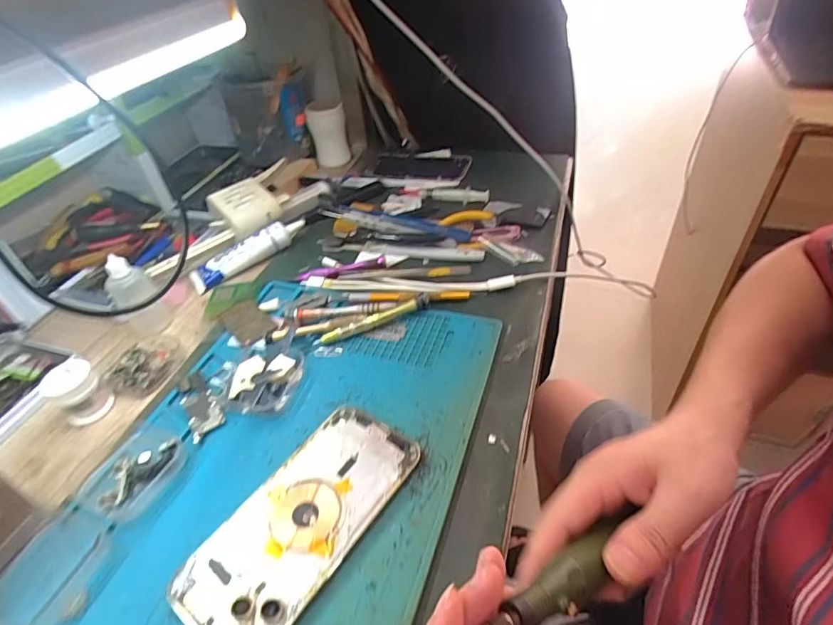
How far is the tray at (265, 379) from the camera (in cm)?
38.7
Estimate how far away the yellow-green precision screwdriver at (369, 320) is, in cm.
43.0
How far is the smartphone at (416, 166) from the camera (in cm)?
67.7
